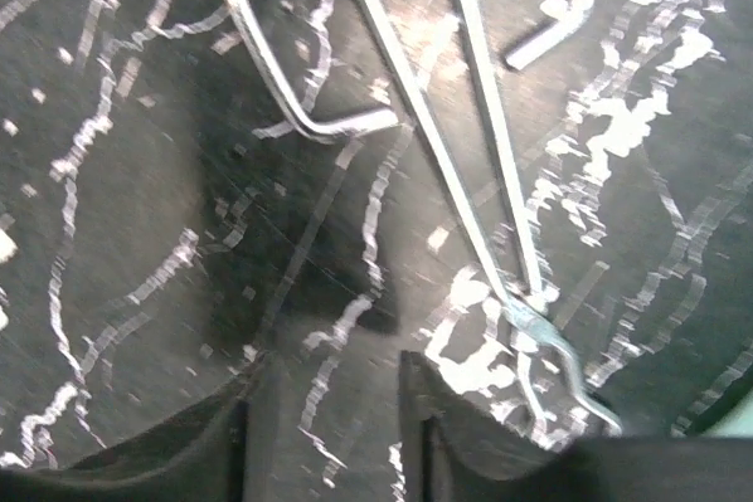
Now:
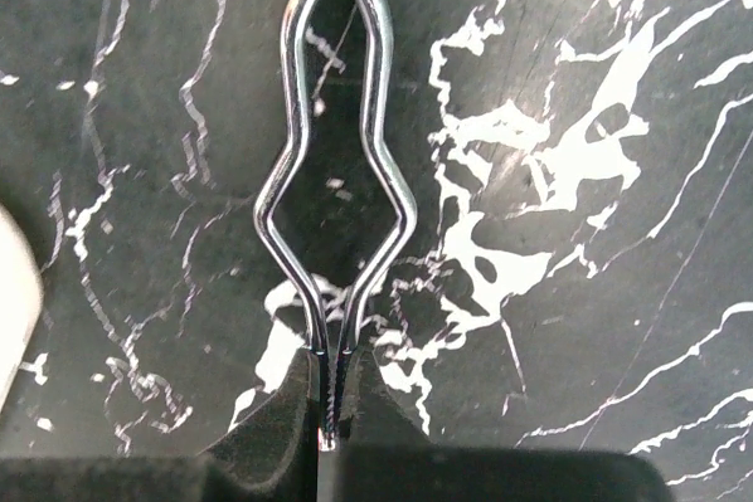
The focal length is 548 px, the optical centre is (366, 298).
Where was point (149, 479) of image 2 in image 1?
on the gripper
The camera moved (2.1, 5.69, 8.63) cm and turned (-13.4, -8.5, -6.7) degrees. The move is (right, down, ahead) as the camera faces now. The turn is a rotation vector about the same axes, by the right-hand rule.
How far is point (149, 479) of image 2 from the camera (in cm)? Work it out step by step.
Same point in image 1: it moves with the camera, so can't triangulate
Depth by eye ≈ 3.3 cm
